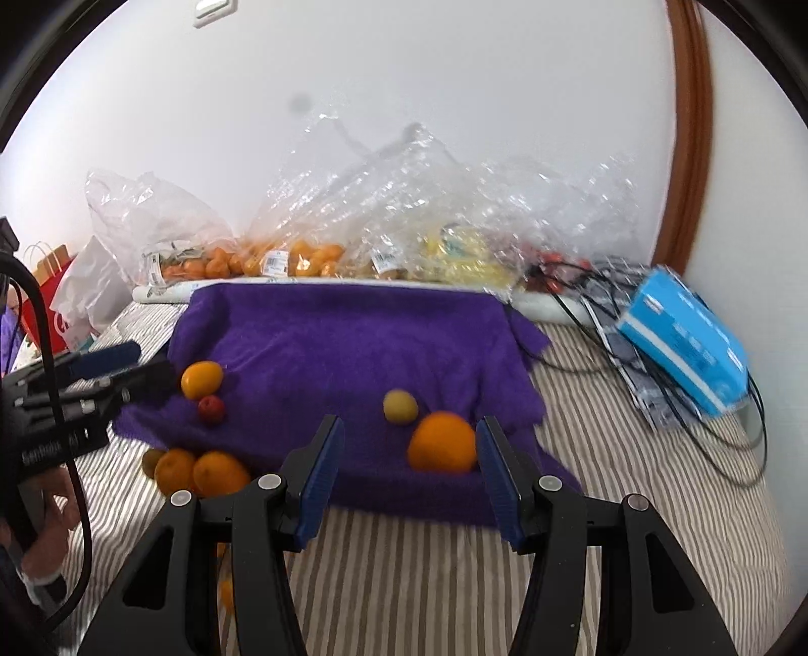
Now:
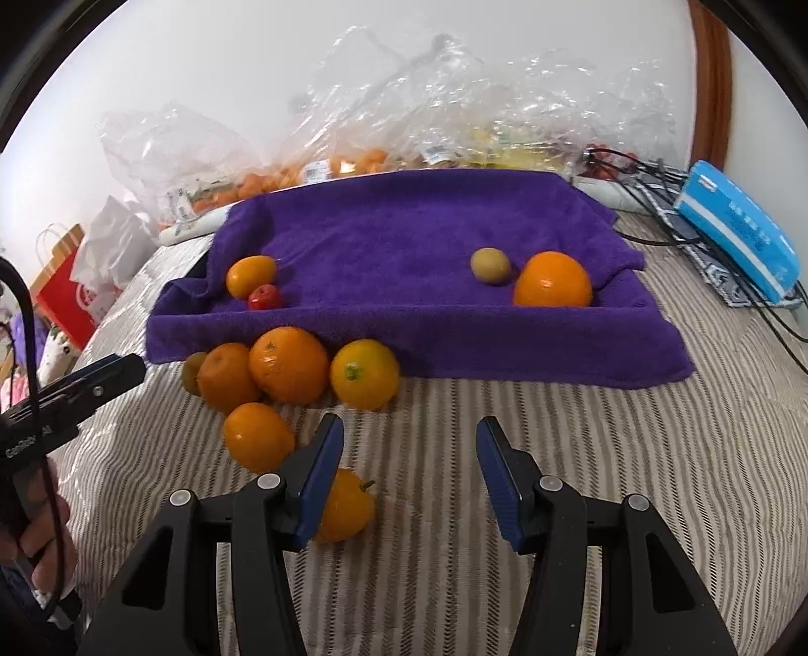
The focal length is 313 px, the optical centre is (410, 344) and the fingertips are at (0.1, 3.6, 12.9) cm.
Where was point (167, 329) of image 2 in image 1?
[131, 416]
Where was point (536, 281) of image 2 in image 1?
[425, 447]
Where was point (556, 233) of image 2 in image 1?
[478, 368]
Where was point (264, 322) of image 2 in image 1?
[206, 440]
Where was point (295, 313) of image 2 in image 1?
[231, 435]
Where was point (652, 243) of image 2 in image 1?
[582, 372]
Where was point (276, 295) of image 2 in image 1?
[219, 408]
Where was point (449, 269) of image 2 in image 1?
[368, 404]
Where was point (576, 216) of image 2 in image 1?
[500, 353]
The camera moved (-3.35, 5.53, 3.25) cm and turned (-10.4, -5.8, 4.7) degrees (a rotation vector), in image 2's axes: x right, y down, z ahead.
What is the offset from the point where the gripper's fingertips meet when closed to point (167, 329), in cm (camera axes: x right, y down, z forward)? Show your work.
Match in image 1: (131, 416)
Lens distortion: too large to triangulate
Depth ~ 17.4 cm
Right of the camera ~ -17.4 cm
Down from the camera ~ -1.1 cm
From the fingertips = (right, down, depth) - fingertips = (-17.4, -1.1, 17.4) - (0.1, 3.6, 12.9) = (-17.5, -4.7, 4.5) cm
Between the fingers? no
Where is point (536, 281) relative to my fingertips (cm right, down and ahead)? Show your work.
Match in image 1: (425, 447)
Lens distortion: too large to triangulate
Depth ~ 14.5 cm
Right of the camera ~ 6.3 cm
Down from the camera ~ -3.1 cm
From the fingertips = (right, down, depth) - fingertips = (6.3, -3.1, 14.5) - (0.1, 3.6, 12.9) = (6.2, -6.7, 1.6) cm
Between the fingers? no
